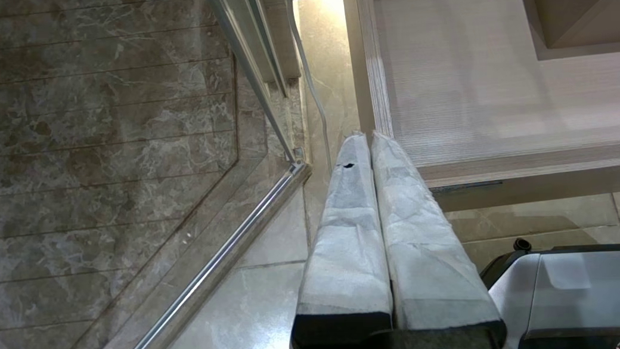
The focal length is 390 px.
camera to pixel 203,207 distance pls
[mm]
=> 688 millimeters
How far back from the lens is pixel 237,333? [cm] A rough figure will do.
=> 65 centimeters
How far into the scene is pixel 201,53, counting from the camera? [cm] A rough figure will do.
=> 77 centimeters
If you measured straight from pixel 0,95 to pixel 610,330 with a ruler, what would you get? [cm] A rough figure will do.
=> 106 centimeters
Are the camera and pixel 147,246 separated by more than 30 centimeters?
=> yes
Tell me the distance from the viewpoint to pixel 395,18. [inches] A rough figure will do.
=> 20 inches
